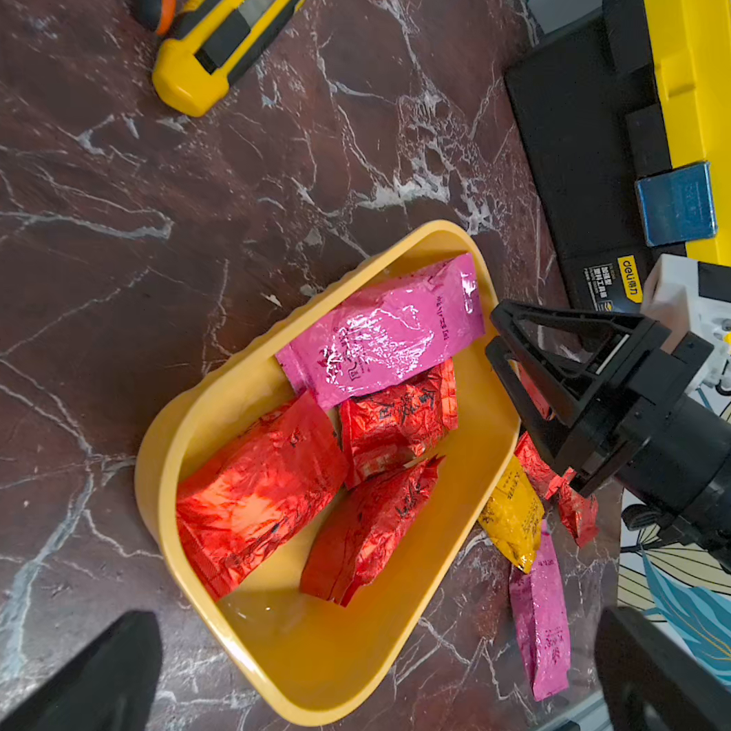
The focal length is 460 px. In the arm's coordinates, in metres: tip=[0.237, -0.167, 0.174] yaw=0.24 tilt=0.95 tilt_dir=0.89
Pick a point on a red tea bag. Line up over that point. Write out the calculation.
Red tea bag: at (367, 526)
Spot straight below the gripper: (170, 532)
Offset right in the picture: about 0.112 m
Offset up in the picture: about -0.024 m
Picture right, in the arm's axes = (cos(yaw), sin(yaw)) = (cos(0.24), sin(0.24)) = (0.971, 0.238)
Picture up, in the arm's axes = (-sin(yaw), cos(yaw)) = (-0.238, 0.971)
Move = offset right * picture right + offset up * picture up = 0.112 * (0.971, 0.238) + (-0.024) * (-0.238, 0.971) = (0.114, 0.003) m
Goal = tip + move = (0.237, -0.167) + (0.114, 0.003) = (0.351, -0.164) m
Length of the move = sqrt(0.114^2 + 0.003^2) = 0.114 m
Already lined up (within 0.02 m)? 0.114 >= 0.02, so no
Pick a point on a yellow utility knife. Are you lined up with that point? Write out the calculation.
Yellow utility knife: at (238, 12)
Spot straight below the gripper: (170, 532)
Offset right in the picture: about 0.050 m
Offset up in the picture: about 0.224 m
Picture right, in the arm's axes = (cos(yaw), sin(yaw)) = (cos(0.24), sin(0.24)) = (0.971, 0.238)
Picture up, in the arm's axes = (-sin(yaw), cos(yaw)) = (-0.238, 0.971)
Move = offset right * picture right + offset up * picture up = 0.050 * (0.971, 0.238) + 0.224 * (-0.238, 0.971) = (-0.005, 0.229) m
Goal = tip + move = (0.237, -0.167) + (-0.005, 0.229) = (0.232, 0.062) m
Length of the move = sqrt((-0.005)^2 + 0.229^2) = 0.229 m
Lined up (within 0.02 m)? 0.229 >= 0.02, so no
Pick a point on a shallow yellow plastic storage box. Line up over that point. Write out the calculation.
Shallow yellow plastic storage box: at (312, 652)
Spot straight below the gripper: (170, 532)
Offset right in the picture: about 0.087 m
Offset up in the picture: about -0.082 m
Picture right, in the arm's axes = (cos(yaw), sin(yaw)) = (cos(0.24), sin(0.24)) = (0.971, 0.238)
Picture up, in the arm's axes = (-sin(yaw), cos(yaw)) = (-0.238, 0.971)
Move = offset right * picture right + offset up * picture up = 0.087 * (0.971, 0.238) + (-0.082) * (-0.238, 0.971) = (0.104, -0.059) m
Goal = tip + move = (0.237, -0.167) + (0.104, -0.059) = (0.341, -0.226) m
Length of the move = sqrt(0.104^2 + (-0.059)^2) = 0.120 m
Already lined up (within 0.02 m)? 0.120 >= 0.02, so no
